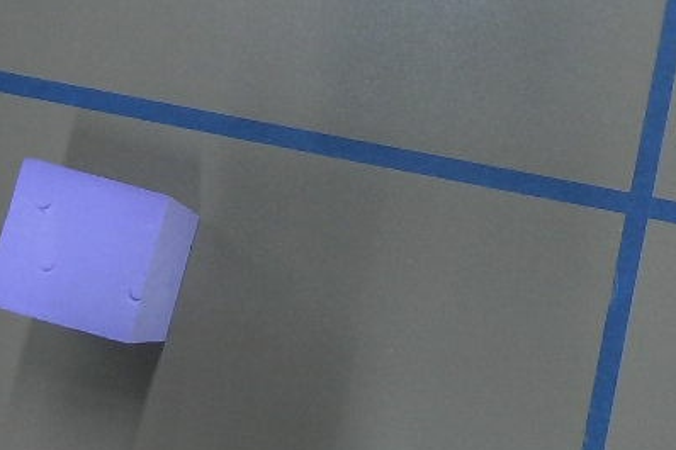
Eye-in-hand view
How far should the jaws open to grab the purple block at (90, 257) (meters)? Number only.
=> 0.078
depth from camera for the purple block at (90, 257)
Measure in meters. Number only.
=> 0.308
